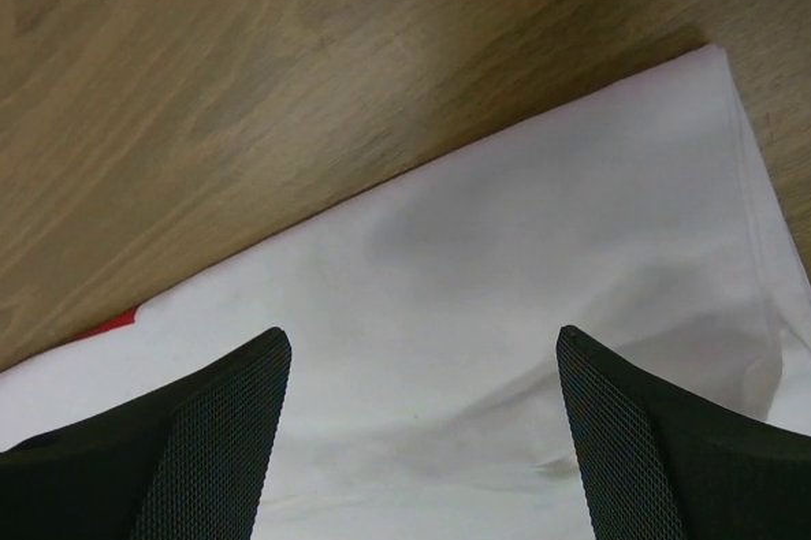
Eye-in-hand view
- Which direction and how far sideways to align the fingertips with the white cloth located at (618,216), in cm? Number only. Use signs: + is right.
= 6.1
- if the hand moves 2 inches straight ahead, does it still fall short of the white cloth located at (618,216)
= No
